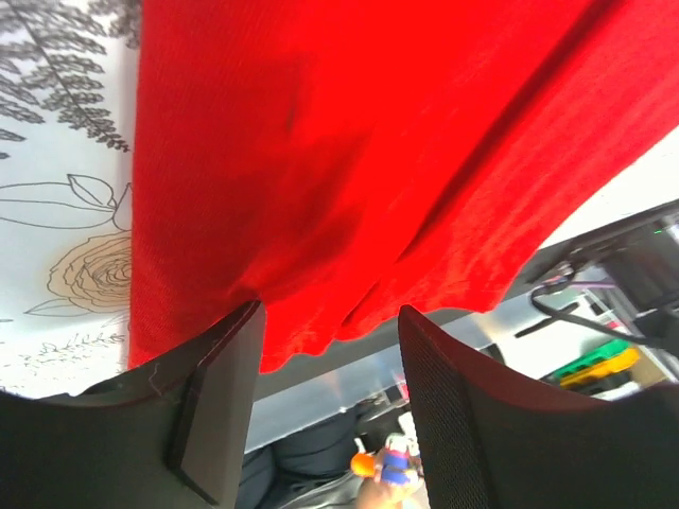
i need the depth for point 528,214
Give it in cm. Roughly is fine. 19
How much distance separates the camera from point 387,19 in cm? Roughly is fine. 7
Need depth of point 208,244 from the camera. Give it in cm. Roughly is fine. 11
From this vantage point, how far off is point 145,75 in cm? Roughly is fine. 6
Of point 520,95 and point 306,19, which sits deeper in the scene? point 520,95
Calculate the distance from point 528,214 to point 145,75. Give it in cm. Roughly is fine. 18
